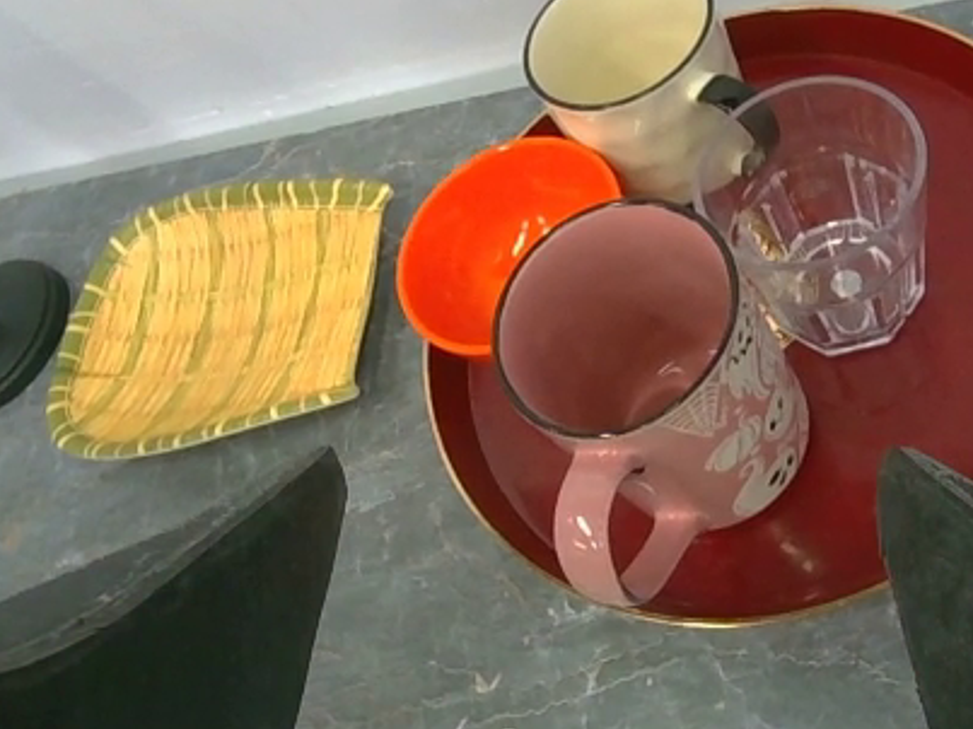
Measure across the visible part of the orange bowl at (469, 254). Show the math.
Actual size ≈ 11.1 cm
Edge pixels: (412, 330), (570, 141)
Size in the image = √((570 − 412)² + (330 − 141)²) = 246 px
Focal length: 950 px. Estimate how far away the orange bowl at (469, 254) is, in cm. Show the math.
Distance from the camera = focal length × actual size ÷ size in the image = 950 × 11.1 ÷ 246 = 42.9 cm
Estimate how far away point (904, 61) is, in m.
0.449
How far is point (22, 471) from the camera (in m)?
0.564
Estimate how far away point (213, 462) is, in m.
0.510
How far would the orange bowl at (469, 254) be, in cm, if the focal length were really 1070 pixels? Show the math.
Distance from the camera = focal length × actual size ÷ size in the image = 1070 × 11.1 ÷ 246 = 48.3 cm
